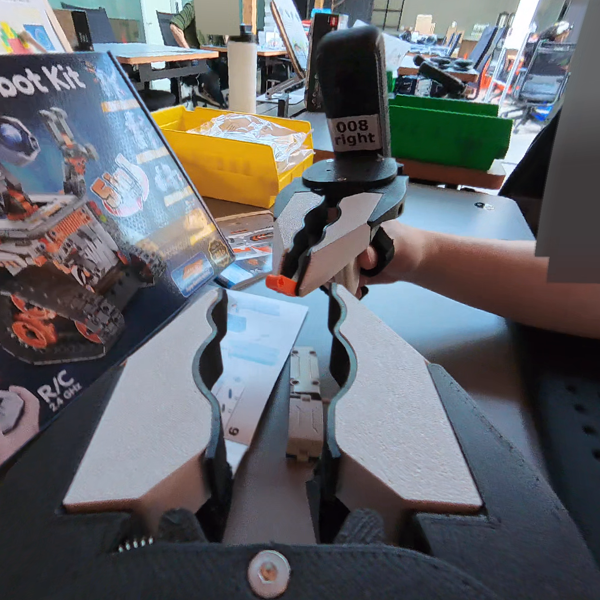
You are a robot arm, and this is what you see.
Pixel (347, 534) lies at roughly 5.6 cm from the camera.
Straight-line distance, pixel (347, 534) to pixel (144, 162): 35.8 cm.
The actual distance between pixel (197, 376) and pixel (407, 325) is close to 33.8 cm.
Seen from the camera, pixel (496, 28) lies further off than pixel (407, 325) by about 160.1 cm.
